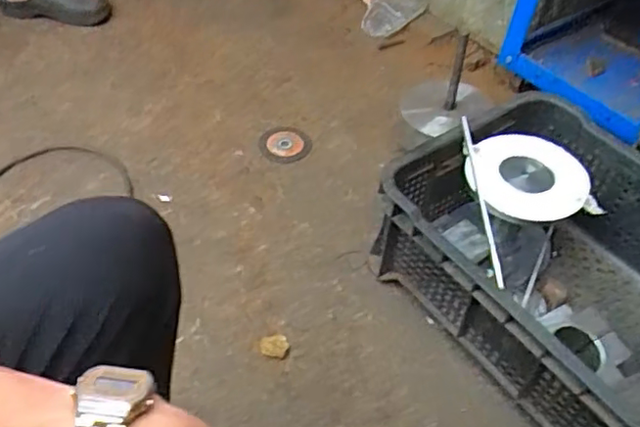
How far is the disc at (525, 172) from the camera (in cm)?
85.3
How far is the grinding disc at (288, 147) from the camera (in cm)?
115.5
